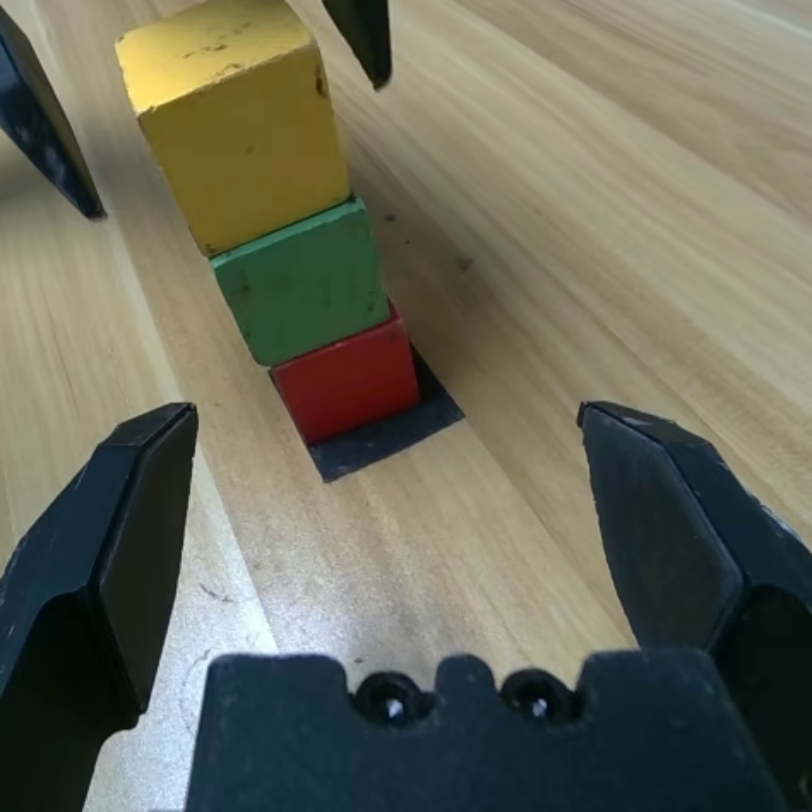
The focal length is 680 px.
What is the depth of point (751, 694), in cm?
8.0
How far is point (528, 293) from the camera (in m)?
0.24
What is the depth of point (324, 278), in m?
0.17
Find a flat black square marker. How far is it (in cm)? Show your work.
Position in the image: (393, 439)
Edge pixels: (321, 477), (443, 385)
Apparent size = √((443 - 321)² + (477 - 385)²) = 153 px
Actual size ≈ 5.0 cm
Depth = focal length · actual size / apparent size = 680 · 5.0 / 153 = 22.2 cm
